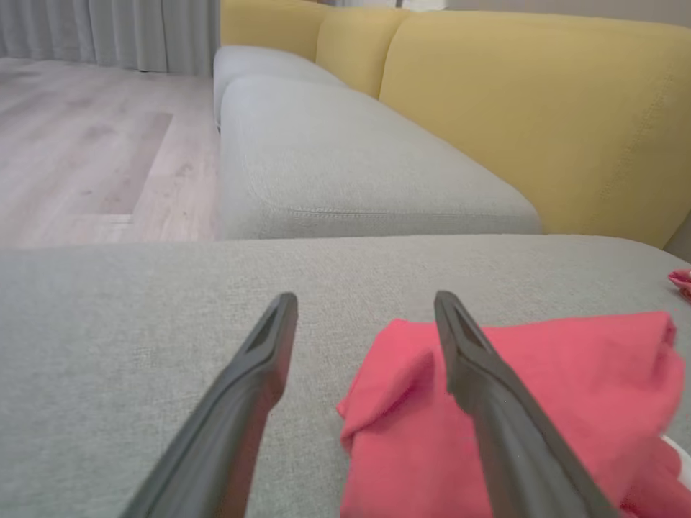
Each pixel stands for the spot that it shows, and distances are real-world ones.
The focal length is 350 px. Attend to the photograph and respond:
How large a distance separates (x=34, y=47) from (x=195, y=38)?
119.4 cm

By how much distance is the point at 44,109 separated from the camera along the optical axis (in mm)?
1764

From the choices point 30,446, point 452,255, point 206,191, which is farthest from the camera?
point 206,191

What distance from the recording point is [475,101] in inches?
36.28

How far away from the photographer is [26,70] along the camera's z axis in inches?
94.20

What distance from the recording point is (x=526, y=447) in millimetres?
58

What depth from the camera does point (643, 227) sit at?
2.170 feet

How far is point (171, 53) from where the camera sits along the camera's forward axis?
3023 millimetres

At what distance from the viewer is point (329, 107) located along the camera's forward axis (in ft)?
3.10

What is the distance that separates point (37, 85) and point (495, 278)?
284.2 centimetres

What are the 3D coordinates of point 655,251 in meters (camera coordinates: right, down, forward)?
(0.481, -0.013, 0.511)

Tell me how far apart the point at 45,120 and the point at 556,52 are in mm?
2026

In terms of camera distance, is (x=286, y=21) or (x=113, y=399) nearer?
(x=113, y=399)

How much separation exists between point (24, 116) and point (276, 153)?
1738mm

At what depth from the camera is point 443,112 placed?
105.5 cm

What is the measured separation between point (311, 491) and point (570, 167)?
731 millimetres

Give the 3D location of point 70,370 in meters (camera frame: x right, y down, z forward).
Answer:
(-0.143, 0.058, 0.183)

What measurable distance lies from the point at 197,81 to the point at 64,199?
224.7 cm

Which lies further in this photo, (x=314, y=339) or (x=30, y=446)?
(x=314, y=339)

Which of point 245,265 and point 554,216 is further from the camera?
point 554,216

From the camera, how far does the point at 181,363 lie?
196 mm

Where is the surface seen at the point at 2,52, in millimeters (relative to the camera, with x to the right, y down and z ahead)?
(-2601, -1574, 2686)

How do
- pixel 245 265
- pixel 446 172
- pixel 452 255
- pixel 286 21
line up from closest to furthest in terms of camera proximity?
1. pixel 245 265
2. pixel 452 255
3. pixel 446 172
4. pixel 286 21
